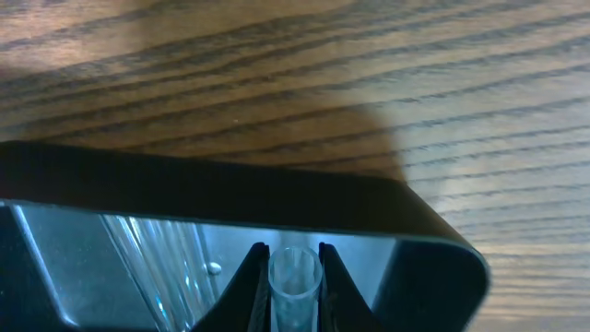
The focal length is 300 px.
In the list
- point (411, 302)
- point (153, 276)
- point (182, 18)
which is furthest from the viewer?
point (153, 276)

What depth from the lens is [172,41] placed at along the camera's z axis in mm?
96

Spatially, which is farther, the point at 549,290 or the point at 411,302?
the point at 549,290

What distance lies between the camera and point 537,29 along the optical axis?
0.311 ft

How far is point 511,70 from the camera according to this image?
0.100 meters

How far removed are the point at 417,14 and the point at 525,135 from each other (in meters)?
0.062

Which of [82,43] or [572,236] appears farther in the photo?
[572,236]

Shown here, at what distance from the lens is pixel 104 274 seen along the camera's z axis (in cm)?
14.3

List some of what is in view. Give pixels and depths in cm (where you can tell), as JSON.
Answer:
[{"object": "black plastic tray", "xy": [231, 195], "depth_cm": 8.9}, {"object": "clear test tube", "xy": [295, 280]}]

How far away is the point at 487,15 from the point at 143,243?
155mm

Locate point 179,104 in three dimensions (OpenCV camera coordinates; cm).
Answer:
(-4.0, -2.2, 10.5)

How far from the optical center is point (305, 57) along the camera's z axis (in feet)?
0.323

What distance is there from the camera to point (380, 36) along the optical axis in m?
0.096

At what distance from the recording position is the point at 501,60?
99 millimetres

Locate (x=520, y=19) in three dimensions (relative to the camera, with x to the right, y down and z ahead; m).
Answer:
(0.071, -0.047, 0.094)

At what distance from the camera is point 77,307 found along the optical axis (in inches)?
6.09

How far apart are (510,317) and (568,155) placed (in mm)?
96

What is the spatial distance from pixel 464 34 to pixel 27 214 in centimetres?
18.2
